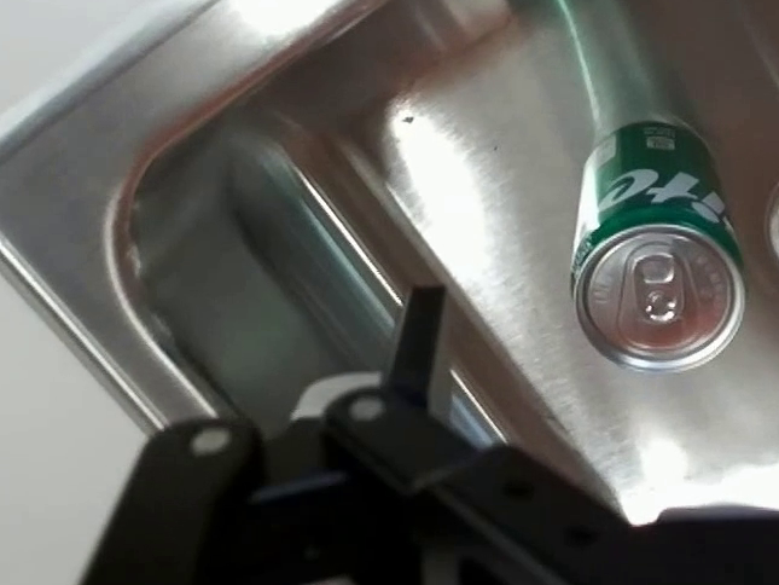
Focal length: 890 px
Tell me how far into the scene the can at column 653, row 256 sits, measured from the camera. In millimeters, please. Roughly 275 millimeters.
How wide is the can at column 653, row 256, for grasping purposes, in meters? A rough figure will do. Probably around 0.05 meters.
